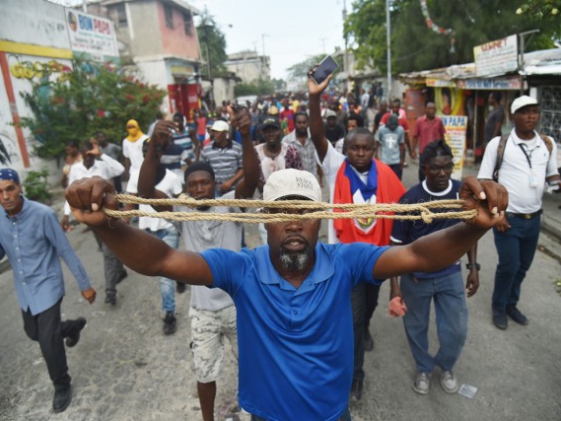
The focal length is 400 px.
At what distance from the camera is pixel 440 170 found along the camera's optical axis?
9.62 feet

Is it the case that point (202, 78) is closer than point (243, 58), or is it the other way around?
point (202, 78)

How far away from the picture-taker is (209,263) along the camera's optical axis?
1.78 meters

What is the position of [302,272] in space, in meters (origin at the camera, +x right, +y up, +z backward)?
(0.10, -0.29, -1.87)

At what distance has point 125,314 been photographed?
190 inches

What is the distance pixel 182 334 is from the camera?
4.30 meters

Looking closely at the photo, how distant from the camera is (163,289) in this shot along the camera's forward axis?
4.28 metres

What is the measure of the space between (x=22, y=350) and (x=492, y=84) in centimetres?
993

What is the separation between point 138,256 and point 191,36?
26.1 meters

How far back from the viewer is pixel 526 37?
15439 millimetres

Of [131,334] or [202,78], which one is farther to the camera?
[202,78]

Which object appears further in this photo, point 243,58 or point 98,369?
point 243,58

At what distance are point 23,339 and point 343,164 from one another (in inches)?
157

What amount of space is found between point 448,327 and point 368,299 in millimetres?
722

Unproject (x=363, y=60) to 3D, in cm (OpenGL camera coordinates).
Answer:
(494, 892, -2394)

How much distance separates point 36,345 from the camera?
4381 millimetres

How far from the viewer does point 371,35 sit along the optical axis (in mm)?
22422

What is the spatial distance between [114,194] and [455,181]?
102 inches

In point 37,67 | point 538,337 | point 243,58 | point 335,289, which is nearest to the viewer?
point 335,289

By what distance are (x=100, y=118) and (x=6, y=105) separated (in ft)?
6.98

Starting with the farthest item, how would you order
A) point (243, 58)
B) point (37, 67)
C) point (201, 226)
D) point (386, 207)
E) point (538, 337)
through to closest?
1. point (243, 58)
2. point (37, 67)
3. point (538, 337)
4. point (201, 226)
5. point (386, 207)

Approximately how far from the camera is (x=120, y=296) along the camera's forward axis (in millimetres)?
5286

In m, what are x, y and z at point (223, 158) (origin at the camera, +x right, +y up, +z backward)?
(-0.68, 0.63, -4.87)
